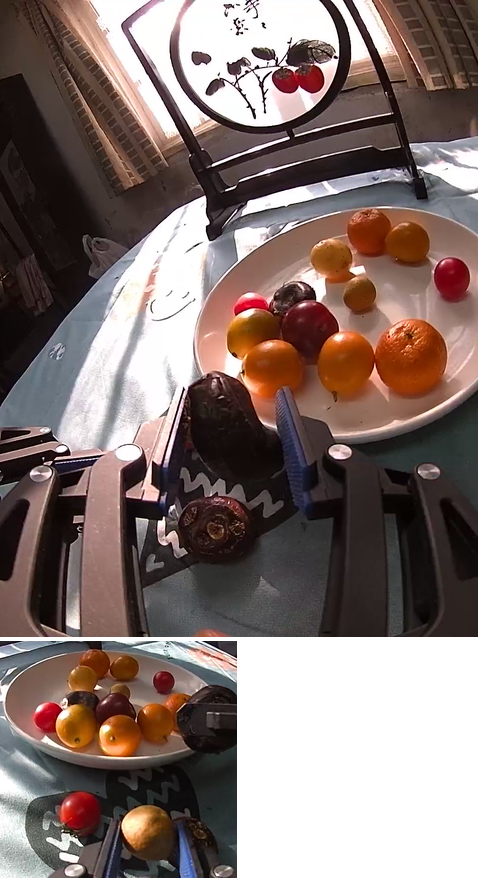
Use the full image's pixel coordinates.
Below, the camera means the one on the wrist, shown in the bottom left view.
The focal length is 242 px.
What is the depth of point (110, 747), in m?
0.20
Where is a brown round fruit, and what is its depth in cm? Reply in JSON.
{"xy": [148, 836], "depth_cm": 11.4}
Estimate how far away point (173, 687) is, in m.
0.34
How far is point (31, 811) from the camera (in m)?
0.17
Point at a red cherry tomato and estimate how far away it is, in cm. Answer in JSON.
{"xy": [80, 809], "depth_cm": 15.9}
